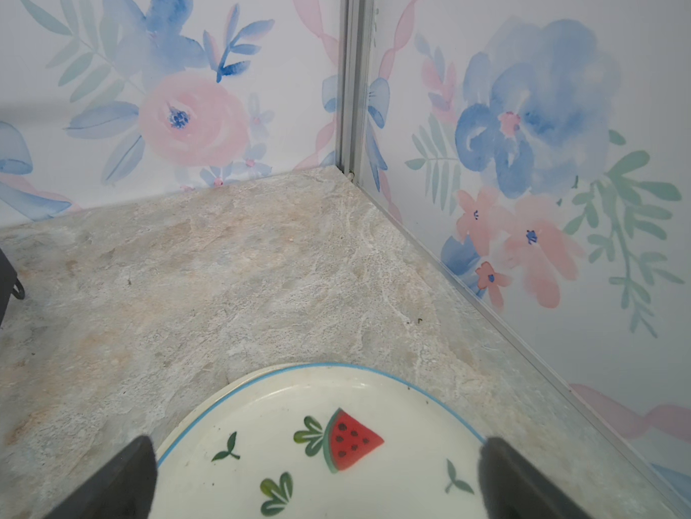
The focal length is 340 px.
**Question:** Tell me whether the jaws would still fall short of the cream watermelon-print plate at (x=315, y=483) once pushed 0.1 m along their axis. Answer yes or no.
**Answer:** no

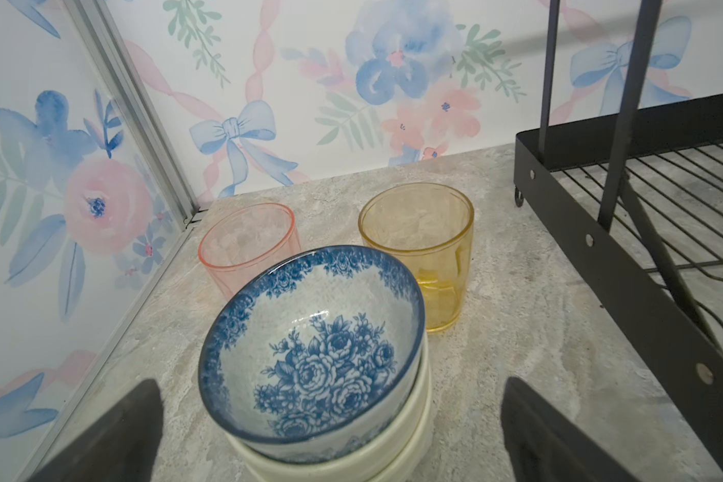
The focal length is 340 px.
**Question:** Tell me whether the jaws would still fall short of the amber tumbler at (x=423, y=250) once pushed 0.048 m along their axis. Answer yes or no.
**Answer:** yes

